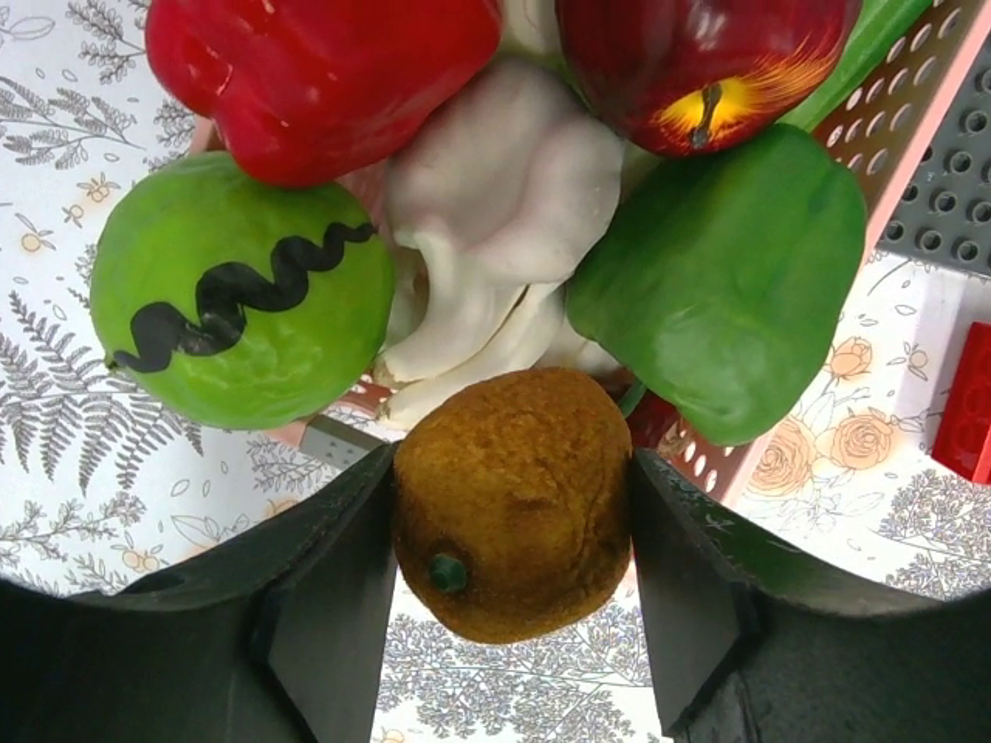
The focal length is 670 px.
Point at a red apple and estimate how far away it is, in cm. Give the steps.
Position in the image: (694, 68)
Opposite edges: (575, 78), (826, 78)
Size in the image = 826 - 575 = 251 px
Actual size ≈ 6.1 cm
Depth = focal length · actual size / size in the image = 670 · 6.1 / 251 = 16.3 cm
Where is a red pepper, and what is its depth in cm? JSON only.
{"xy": [319, 76], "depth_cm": 13.9}
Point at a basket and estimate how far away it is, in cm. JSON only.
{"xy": [877, 132], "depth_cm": 21.9}
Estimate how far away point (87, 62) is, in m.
0.286
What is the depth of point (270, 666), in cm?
7.0
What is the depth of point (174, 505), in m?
0.328
